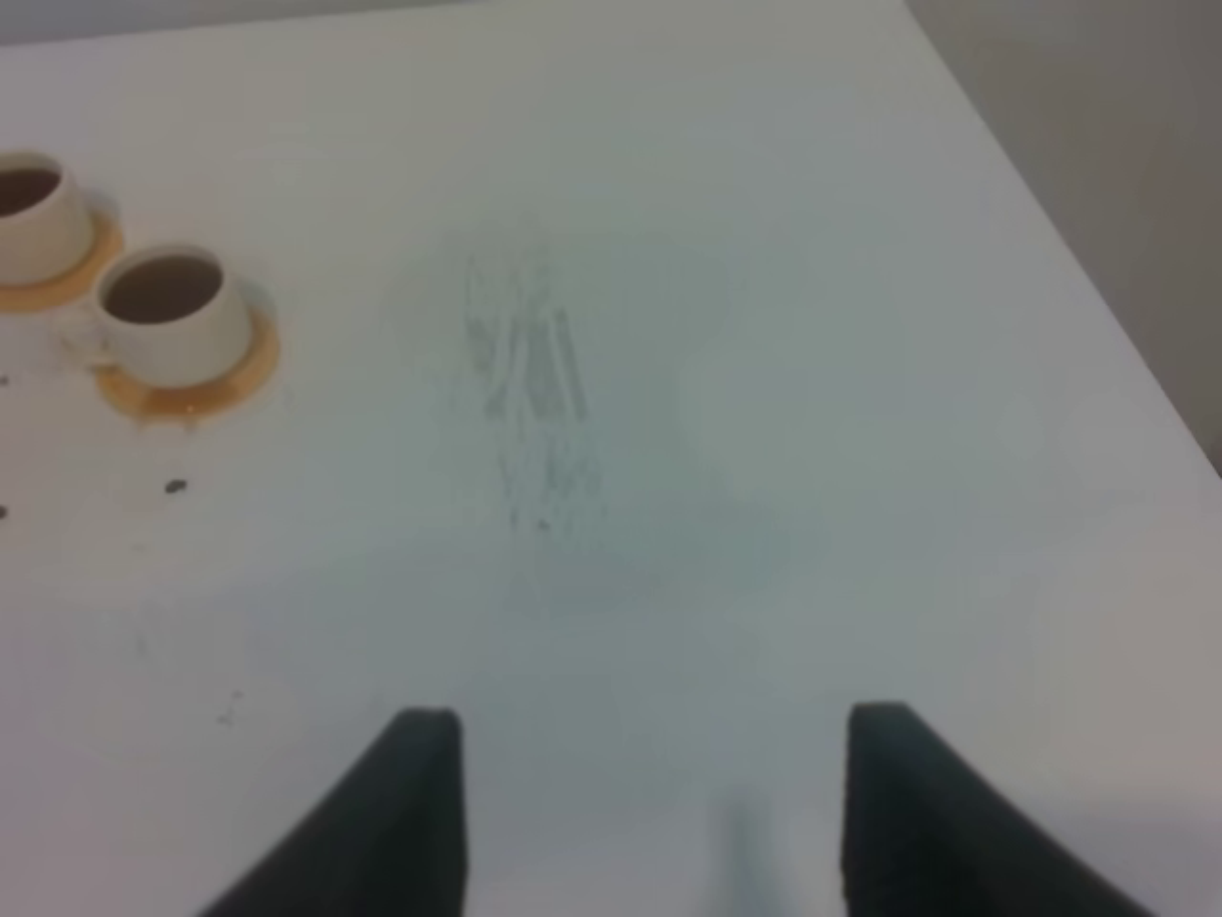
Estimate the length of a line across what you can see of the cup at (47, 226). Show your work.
Physical span ≈ 5.6 cm
Edges: (47, 157), (47, 279)
Apparent span = 279 - 157 = 122 px
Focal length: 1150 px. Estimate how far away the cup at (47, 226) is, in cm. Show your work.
Depth = focal length * physical span / apparent span = 1150 * 5.6 / 122 = 52.8 cm
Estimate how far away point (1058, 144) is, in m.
0.747
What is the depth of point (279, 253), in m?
0.545
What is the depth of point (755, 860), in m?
0.359
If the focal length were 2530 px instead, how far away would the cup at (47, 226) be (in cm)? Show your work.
Depth = focal length * physical span / apparent span = 2530 * 5.6 / 122 = 116.1 cm
